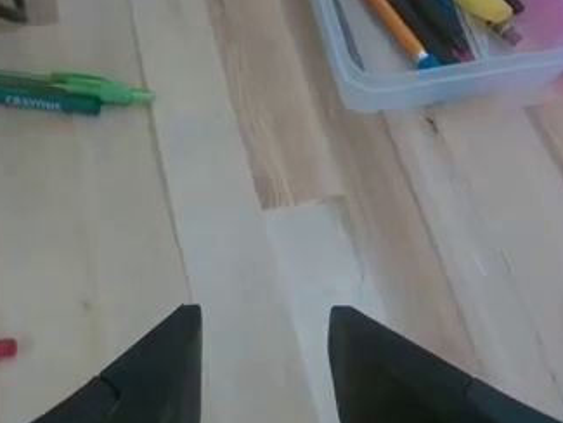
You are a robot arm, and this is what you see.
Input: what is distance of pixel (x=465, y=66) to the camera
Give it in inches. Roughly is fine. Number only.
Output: 11
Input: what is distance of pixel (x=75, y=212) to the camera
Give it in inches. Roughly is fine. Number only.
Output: 11
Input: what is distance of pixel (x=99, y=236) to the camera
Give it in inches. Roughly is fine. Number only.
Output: 11
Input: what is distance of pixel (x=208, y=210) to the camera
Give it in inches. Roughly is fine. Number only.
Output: 11
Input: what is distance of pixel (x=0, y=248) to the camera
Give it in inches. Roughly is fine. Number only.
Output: 10
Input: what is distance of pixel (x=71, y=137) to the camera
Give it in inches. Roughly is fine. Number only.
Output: 12
